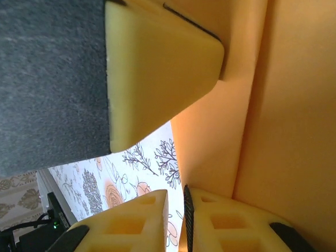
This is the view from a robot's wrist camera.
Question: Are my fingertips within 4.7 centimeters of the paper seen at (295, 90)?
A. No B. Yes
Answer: A

